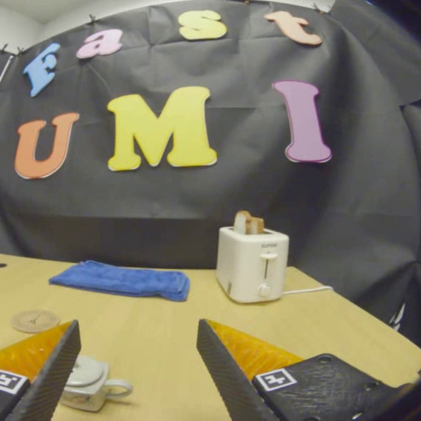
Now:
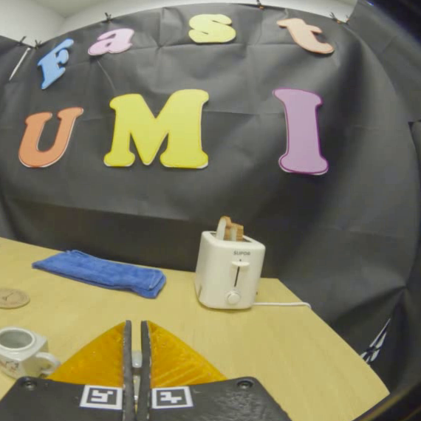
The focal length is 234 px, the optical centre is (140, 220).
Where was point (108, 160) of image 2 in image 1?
[112, 165]
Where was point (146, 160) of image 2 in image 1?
[153, 161]
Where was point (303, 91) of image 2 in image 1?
[300, 83]
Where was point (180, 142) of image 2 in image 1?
[186, 140]
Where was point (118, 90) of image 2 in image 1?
[114, 92]
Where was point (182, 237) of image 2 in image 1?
[197, 236]
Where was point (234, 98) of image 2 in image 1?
[234, 93]
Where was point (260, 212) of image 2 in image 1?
[272, 203]
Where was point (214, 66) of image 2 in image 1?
[209, 62]
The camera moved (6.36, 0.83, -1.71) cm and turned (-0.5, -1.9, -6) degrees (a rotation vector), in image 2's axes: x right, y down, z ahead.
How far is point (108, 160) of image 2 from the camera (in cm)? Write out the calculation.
Same point in image 1: (112, 165)
Lens distortion: too large to triangulate
Depth by eye ≈ 76.2 cm
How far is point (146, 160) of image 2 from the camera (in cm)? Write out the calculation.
Same point in image 1: (153, 161)
Lens distortion: too large to triangulate
Depth by eye ≈ 70.9 cm
